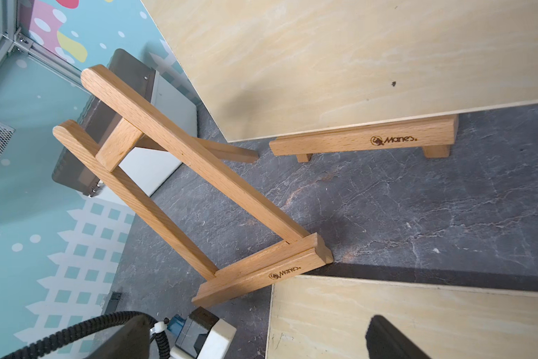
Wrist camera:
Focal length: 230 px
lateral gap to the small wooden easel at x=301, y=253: 4 cm to the right
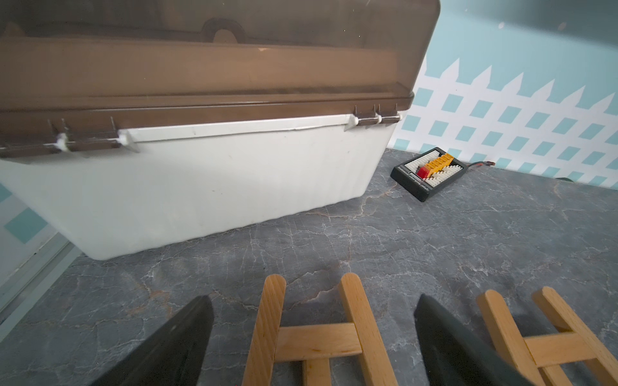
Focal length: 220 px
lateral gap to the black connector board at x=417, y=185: 16 cm to the right
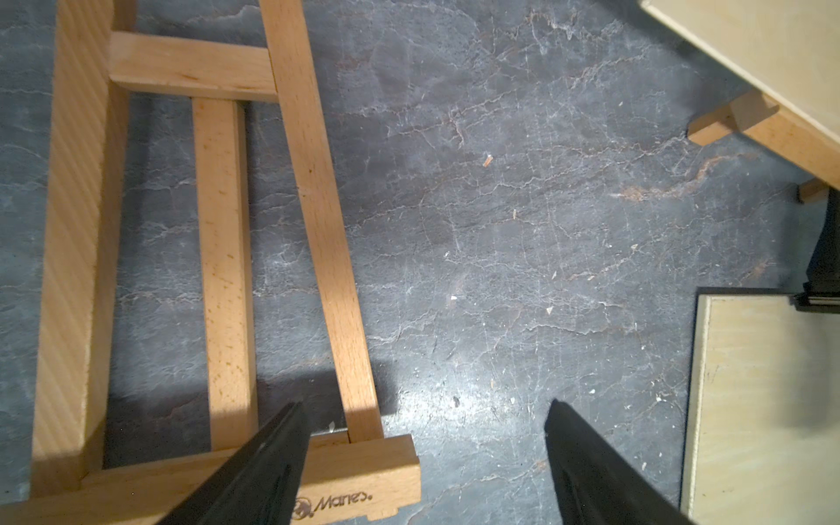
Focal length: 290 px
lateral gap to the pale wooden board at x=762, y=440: 32 cm to the right
